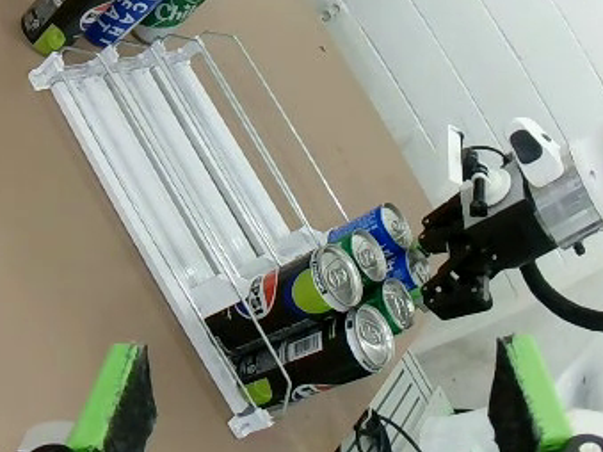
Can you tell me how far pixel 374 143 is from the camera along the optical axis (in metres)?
1.06

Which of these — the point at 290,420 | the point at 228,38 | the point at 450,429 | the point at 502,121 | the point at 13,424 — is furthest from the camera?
the point at 502,121

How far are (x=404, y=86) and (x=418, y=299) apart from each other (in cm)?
151.5

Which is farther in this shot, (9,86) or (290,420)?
(290,420)

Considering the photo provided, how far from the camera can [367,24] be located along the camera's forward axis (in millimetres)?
2037

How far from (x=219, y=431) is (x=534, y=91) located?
1615 millimetres

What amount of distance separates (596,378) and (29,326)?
770mm

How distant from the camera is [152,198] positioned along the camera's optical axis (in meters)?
0.59

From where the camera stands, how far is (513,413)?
0.12 meters

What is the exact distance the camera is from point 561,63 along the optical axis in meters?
1.78

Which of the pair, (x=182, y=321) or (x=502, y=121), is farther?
(x=502, y=121)

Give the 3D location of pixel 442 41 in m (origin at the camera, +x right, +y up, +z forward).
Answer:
(0.449, 0.565, 1.935)

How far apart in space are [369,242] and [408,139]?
1.57 metres

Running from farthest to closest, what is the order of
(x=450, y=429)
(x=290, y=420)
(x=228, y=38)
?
(x=450, y=429)
(x=228, y=38)
(x=290, y=420)

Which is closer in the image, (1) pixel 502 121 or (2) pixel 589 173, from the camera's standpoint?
(2) pixel 589 173

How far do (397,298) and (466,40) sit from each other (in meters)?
1.52

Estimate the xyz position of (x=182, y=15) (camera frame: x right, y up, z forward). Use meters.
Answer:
(-0.128, 0.229, 0.667)

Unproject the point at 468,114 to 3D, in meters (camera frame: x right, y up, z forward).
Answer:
(0.531, 0.339, 1.968)

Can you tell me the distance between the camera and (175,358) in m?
0.54

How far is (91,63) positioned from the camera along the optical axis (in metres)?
0.58

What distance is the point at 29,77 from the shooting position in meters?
0.53

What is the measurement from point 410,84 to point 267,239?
1467 millimetres

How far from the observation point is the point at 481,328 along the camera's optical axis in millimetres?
2157
